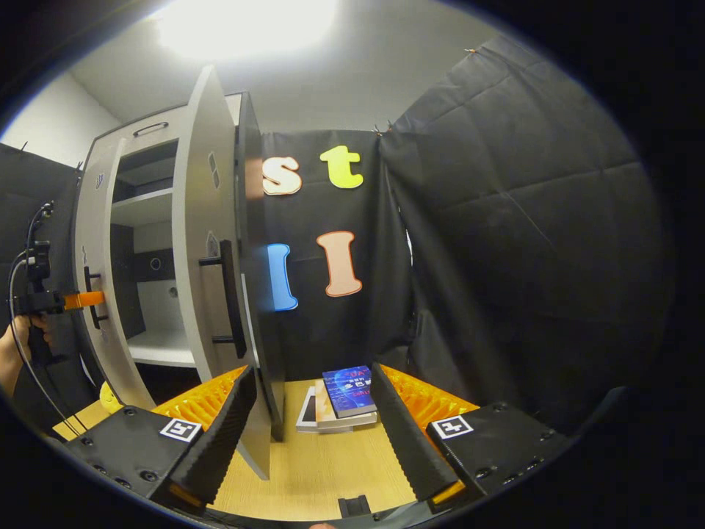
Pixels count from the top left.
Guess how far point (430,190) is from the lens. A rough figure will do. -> approximately 0.81 meters
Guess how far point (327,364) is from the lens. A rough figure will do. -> approximately 1.00 meters
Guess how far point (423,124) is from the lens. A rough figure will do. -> approximately 0.75 meters
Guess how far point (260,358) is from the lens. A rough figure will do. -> approximately 0.44 meters
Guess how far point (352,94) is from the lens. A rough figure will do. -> approximately 1.15 meters
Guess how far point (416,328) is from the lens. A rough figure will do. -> approximately 1.02 meters
